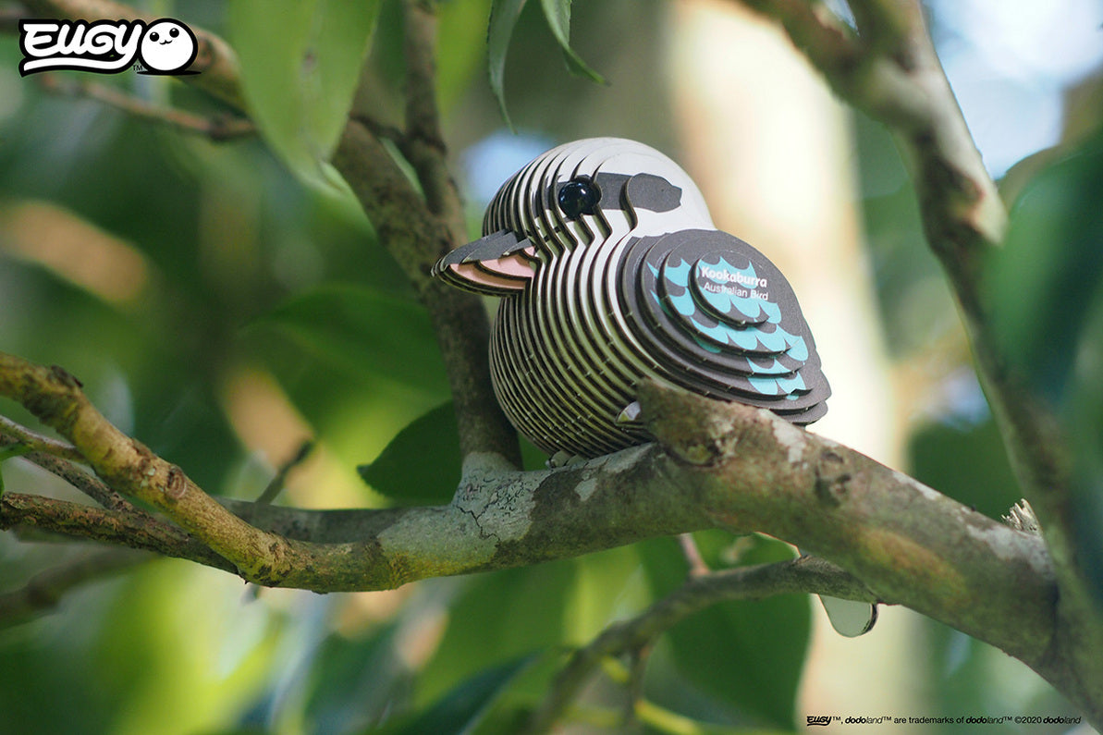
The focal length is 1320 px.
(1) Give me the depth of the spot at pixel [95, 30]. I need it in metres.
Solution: 0.229 metres
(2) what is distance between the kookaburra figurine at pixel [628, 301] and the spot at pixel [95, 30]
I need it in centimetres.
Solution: 11.7 centimetres
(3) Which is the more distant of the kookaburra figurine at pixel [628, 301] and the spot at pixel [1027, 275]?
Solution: The kookaburra figurine at pixel [628, 301]
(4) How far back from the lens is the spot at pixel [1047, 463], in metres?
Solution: 0.144 metres
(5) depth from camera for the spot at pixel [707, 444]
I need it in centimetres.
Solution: 15.3 centimetres
